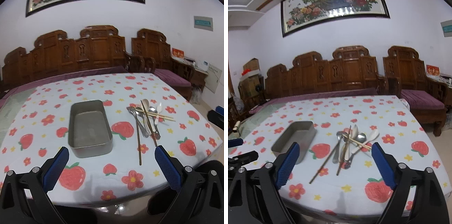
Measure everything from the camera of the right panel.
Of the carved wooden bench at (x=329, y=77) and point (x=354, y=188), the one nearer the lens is point (x=354, y=188).
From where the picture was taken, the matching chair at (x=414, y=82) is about 123.1 cm away.
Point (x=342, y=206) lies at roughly 18.1 cm from the camera.
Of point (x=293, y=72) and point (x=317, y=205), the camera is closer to point (x=317, y=205).
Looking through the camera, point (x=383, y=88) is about 94.2 cm away.
